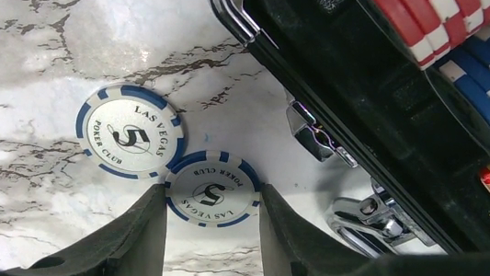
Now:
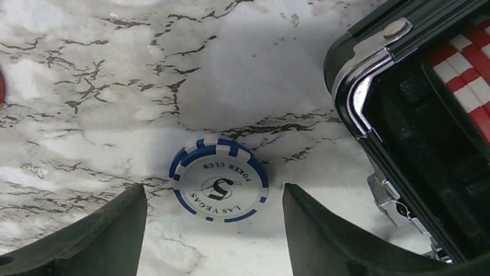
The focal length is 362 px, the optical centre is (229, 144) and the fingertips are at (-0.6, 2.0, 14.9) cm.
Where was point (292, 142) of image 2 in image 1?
[208, 82]
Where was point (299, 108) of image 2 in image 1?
[206, 38]
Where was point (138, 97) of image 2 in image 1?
[20, 42]
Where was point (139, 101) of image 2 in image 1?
[23, 48]
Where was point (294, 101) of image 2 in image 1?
[199, 30]
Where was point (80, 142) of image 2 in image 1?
out of view
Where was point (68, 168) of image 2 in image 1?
out of view
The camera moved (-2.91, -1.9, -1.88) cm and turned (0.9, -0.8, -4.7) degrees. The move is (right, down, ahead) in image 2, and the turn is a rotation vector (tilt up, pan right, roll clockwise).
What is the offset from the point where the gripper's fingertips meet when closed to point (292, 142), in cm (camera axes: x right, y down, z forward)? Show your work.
Match in image 1: (208, 82)
Lens distortion: small
Without the rotation = (208, 82) rotated by (-0.9, 0.8, 4.7) degrees = (218, 87)
Parallax in x = 218 - 292 = -74 px
Pixels from centre = 218 - 229 = -11 px
Depth = (focal length × move right - pixels from centre × move ahead) / parallax = (362 × (-2.91) - (-11) × (-1.88)) / (-74) = (-1053.42 - 20.68) / (-74) = -1074.1 / (-74) = 14.5 cm
Right of the camera = (x - centre x) × depth / focal length = (292 - 229) × 14.5 / 362 = 2.5 cm
Down from the camera = (y - centre y) × depth / focal length = (142 - 144) × 14.5 / 362 = -0.1 cm
Offset = (right, down, depth) - fingertips = (2.5, -0.1, 14.5) - (-0.6, 2.0, 14.9) = (3.1, -2.1, -0.4) cm
If I closed now, would that point be between the fingertips? maybe
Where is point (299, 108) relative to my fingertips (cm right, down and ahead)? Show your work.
Match in image 1: (206, 38)
Lens distortion: small
Without the rotation = (206, 38) rotated by (-0.9, 0.8, 4.7) degrees = (220, 43)
Parallax in x = 220 - 299 = -79 px
Pixels from centre = 220 - 229 = -9 px
Depth = (focal length × move right - pixels from centre × move ahead) / parallax = (362 × (-2.91) - (-9) × (-1.88)) / (-79) = (-1053.42 - 16.92) / (-79) = -1070.34 / (-79) = 13.5 cm
Right of the camera = (x - centre x) × depth / focal length = (299 - 229) × 13.5 / 362 = 2.6 cm
Down from the camera = (y - centre y) × depth / focal length = (108 - 144) × 13.5 / 362 = -1.3 cm
Offset = (right, down, depth) - fingertips = (2.6, -1.3, 13.5) - (-0.6, 2.0, 14.9) = (3.2, -3.3, -1.4) cm
If I closed now, would that point be between the fingertips? no
